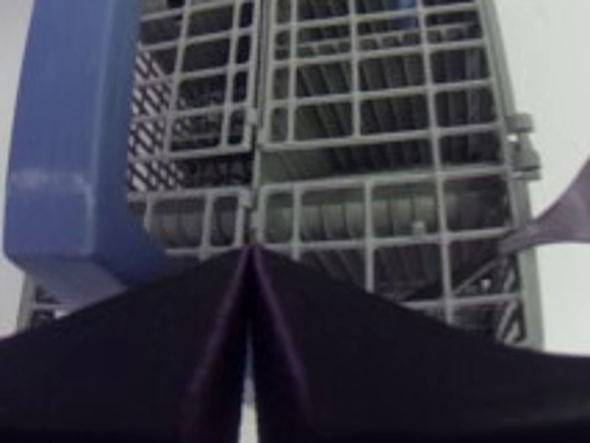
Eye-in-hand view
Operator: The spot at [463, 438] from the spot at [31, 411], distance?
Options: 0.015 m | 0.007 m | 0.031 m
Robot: 0.031 m
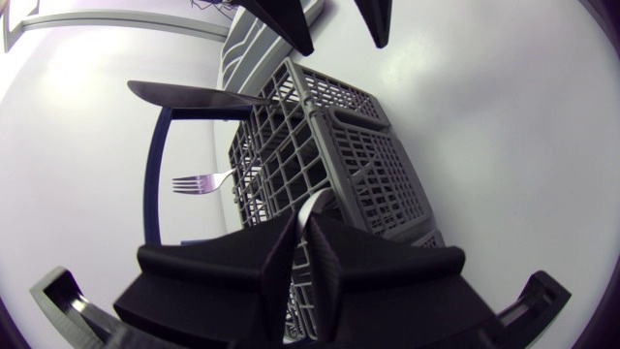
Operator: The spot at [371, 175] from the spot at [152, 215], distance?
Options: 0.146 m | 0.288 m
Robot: 0.146 m
